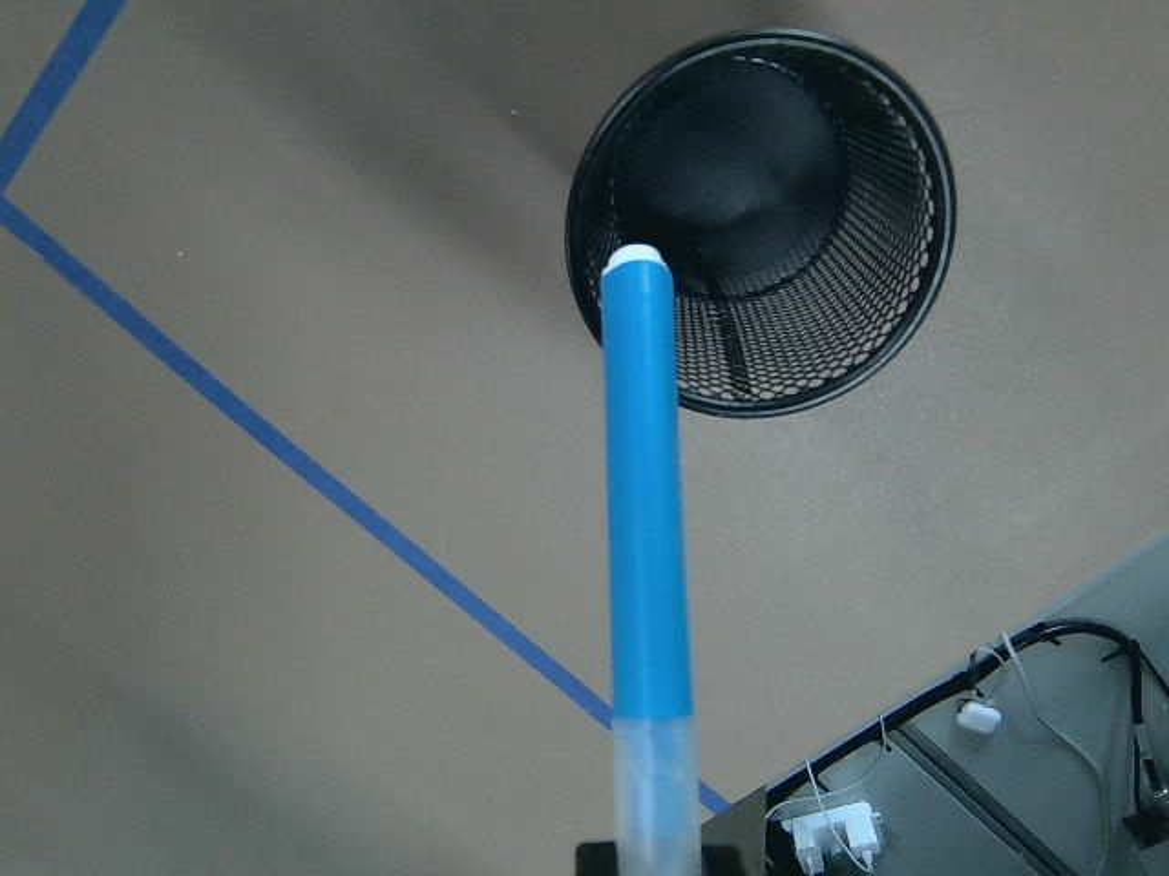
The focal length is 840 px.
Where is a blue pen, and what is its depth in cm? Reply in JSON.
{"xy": [654, 765], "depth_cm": 14.4}
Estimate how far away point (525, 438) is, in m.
0.333
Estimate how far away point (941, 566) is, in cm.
34.2
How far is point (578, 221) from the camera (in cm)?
21.0
